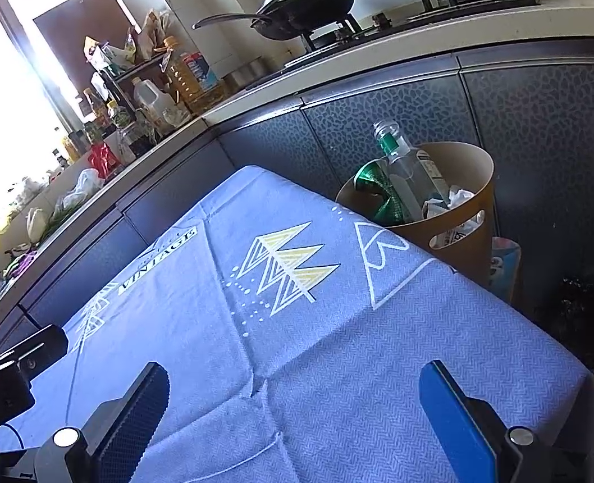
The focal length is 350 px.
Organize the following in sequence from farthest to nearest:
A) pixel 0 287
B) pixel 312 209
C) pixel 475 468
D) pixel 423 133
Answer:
pixel 0 287 → pixel 423 133 → pixel 312 209 → pixel 475 468

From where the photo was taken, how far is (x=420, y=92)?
20.92 inches

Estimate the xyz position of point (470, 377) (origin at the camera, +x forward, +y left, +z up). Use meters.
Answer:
(0.166, -0.099, -0.075)

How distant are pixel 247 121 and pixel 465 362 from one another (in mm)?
846

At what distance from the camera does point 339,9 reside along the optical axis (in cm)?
74.2

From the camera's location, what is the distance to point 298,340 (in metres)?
0.252

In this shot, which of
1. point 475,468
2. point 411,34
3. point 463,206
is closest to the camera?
point 475,468

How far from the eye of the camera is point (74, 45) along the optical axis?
45.15 inches

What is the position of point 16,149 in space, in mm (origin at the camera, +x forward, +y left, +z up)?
(1062, 1177, 422)

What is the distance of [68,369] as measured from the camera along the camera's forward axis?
40.1cm

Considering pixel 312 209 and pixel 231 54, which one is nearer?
pixel 312 209

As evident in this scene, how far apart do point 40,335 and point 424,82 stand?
60.2cm

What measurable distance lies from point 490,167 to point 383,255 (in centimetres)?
21.6

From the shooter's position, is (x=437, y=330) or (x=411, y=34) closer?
(x=437, y=330)

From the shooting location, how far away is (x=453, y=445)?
3.09 inches

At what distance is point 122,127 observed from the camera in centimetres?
113.4

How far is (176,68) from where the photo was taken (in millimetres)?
1092

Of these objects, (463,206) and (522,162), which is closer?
(463,206)

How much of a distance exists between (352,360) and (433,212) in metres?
0.245

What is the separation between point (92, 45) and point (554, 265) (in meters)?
1.621

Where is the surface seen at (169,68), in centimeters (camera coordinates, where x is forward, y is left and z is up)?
(109.2, 45.9, 64.6)

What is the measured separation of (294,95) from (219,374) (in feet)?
2.080

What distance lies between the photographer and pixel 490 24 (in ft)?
1.162
